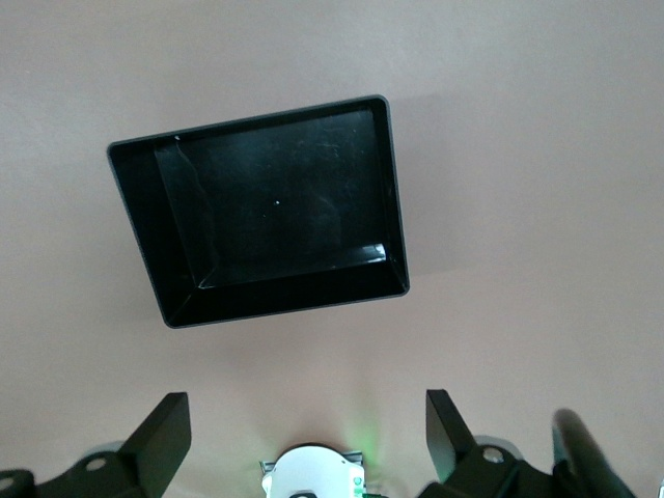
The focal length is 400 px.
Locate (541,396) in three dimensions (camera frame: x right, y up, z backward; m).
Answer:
(0.353, -0.250, -0.680)

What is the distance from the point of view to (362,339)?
652mm

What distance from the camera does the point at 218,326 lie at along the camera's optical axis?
65.1 centimetres

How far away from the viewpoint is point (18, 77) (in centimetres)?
52.7

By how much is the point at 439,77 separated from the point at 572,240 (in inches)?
12.06

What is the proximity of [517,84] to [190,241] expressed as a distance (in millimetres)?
504

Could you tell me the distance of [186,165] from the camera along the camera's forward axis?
563 millimetres

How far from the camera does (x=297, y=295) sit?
55.7 centimetres

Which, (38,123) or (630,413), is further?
(630,413)

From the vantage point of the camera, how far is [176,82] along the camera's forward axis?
526mm

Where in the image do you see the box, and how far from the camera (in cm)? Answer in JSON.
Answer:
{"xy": [275, 208], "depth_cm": 58.1}

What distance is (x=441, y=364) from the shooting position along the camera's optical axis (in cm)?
66.3

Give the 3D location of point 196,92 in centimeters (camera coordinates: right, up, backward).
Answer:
(-18.3, 20.9, -53.0)

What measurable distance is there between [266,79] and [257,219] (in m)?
0.19

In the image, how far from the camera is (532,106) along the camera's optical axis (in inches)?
20.65

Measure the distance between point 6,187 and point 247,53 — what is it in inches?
15.95

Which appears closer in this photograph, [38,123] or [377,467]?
[38,123]
